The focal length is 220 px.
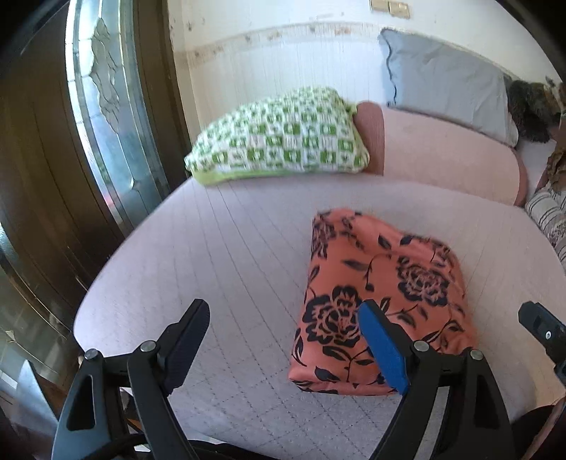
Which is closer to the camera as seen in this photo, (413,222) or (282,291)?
(282,291)

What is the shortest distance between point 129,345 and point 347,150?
25.20 inches

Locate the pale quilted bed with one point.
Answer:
(230, 254)

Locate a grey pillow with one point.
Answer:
[445, 81]

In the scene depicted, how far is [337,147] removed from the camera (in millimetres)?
523

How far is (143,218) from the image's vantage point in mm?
860

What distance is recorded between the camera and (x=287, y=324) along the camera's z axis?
267mm

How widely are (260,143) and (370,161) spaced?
0.361m

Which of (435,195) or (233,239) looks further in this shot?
(435,195)

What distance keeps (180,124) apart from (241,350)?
113.7 cm

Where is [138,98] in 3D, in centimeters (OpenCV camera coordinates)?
(-63.8, -64.0, 64.1)

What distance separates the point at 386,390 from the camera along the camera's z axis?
0.552 ft

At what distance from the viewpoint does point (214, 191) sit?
58.2cm

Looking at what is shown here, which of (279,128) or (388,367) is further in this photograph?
(279,128)

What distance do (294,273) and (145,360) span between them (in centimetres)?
28.5

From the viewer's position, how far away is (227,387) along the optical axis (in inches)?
8.13

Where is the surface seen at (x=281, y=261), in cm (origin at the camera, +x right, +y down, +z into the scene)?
(0.0, 3.2, 35.8)

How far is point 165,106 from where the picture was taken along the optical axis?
31.68 inches

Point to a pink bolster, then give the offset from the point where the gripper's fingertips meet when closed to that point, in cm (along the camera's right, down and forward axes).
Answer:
(442,155), offset (52.8, -32.0, 39.6)

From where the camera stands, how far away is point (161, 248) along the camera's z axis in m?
0.413
